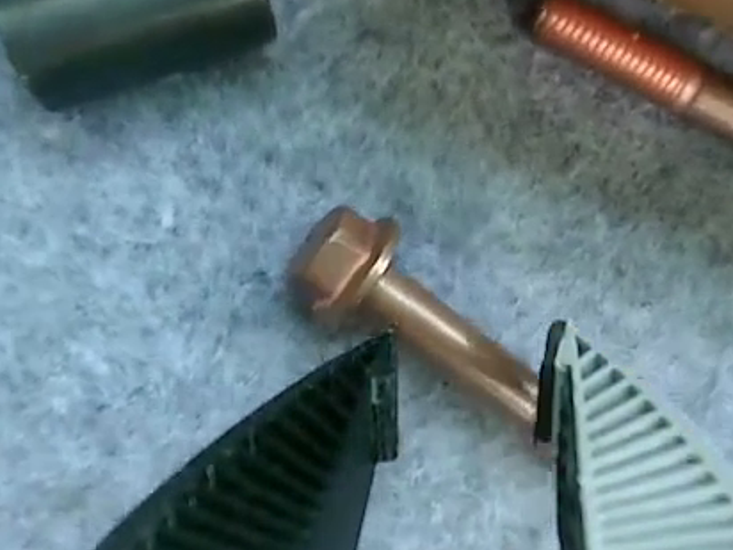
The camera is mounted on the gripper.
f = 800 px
The additional distance from the camera to pixel <141, 314>, beyond pixel <641, 522>, is 4.1 cm.
From the lens, pixel <369, 328> is about 13.2 cm away.
The real-world distance between pixel <369, 328> and pixel <369, 173> is approximately 2.5 cm.
In camera coordinates, pixel <296, 198> has a depth of 12.7 cm.
From the lens, pixel <548, 159> is about 13.2 cm away.
Pixel <369, 173> appears at a camera distance of 12.8 cm.
The actual distance between pixel <641, 522> and pixel <79, 157> is close to 9.2 cm.
